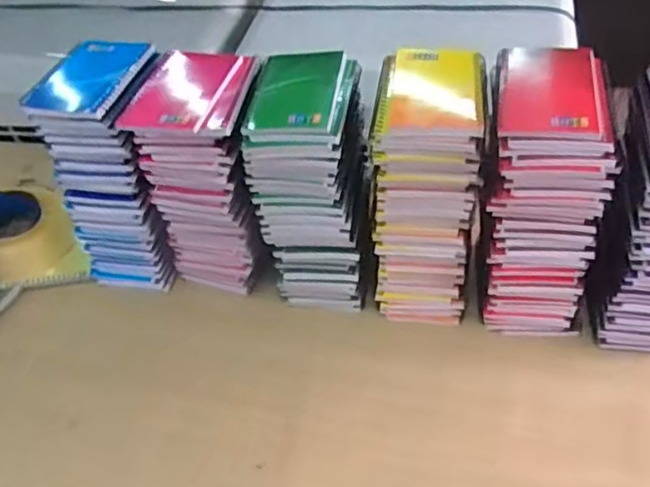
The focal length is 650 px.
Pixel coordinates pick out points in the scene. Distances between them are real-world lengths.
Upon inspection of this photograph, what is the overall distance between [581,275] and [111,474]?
0.52 m

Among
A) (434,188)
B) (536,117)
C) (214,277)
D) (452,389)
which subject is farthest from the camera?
(214,277)

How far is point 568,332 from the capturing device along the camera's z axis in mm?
710

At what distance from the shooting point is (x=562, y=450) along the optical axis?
0.61 m

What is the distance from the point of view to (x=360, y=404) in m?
0.65

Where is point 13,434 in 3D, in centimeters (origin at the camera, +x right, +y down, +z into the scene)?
(-32.6, 20.0, 68.0)

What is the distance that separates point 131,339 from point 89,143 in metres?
0.23

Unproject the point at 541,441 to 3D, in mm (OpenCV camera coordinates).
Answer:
(207, 190, 622)

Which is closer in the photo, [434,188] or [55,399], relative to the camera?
[434,188]

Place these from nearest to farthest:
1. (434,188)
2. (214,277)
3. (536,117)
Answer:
(536,117) < (434,188) < (214,277)

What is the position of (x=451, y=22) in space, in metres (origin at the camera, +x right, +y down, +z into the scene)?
(0.203, -0.355, 1.039)

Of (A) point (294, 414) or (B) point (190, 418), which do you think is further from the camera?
(B) point (190, 418)

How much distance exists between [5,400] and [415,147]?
52.2 cm

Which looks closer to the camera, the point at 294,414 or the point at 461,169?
the point at 461,169

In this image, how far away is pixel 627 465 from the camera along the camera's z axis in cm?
59.4

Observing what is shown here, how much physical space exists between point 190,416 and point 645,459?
1.514ft

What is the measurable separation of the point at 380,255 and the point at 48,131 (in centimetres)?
36.6

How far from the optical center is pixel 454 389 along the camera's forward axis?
0.68 meters

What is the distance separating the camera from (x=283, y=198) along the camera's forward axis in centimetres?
64.7

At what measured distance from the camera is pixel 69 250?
0.88 meters

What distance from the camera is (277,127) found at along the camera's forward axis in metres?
0.59

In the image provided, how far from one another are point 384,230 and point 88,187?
325 millimetres

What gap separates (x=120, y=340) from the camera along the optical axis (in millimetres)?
743
